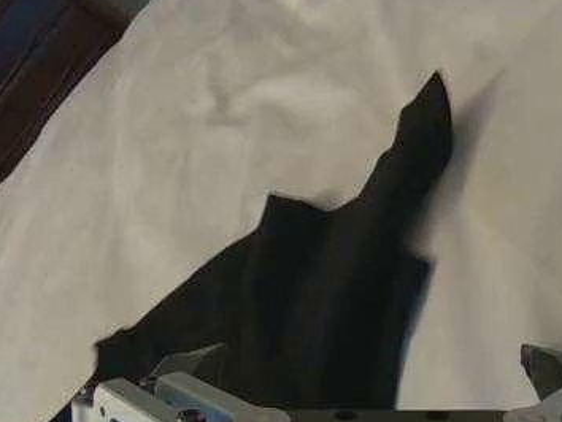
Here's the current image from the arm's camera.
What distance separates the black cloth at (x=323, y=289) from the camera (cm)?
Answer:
around 33.4 centimetres
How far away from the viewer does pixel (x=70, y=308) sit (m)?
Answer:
around 0.633 metres
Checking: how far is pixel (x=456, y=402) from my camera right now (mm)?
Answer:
around 241 millimetres
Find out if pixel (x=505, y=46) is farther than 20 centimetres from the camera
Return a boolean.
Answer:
true
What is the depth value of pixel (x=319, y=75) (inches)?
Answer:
around 19.7 inches
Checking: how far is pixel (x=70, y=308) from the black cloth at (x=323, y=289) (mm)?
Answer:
around 380 millimetres
